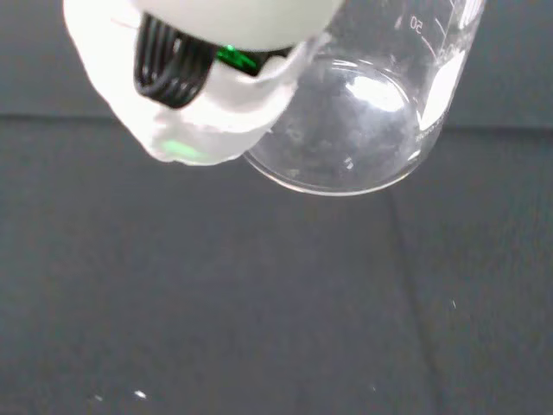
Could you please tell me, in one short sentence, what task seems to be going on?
A robot or hand-held gripper seems to be handling a clear container above a dark surface.
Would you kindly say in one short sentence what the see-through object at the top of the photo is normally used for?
It is normally used for holding liquids.
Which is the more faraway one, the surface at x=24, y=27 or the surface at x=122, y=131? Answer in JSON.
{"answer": "surface at x=24, y=27"}
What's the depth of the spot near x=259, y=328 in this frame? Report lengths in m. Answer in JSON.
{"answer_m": 0.260}
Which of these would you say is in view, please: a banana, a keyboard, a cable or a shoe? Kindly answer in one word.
Cable
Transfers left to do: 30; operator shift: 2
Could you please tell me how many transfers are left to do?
30 transfers
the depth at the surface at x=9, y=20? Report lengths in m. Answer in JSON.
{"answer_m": 0.466}
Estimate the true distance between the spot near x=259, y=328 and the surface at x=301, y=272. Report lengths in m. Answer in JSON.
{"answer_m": 0.041}
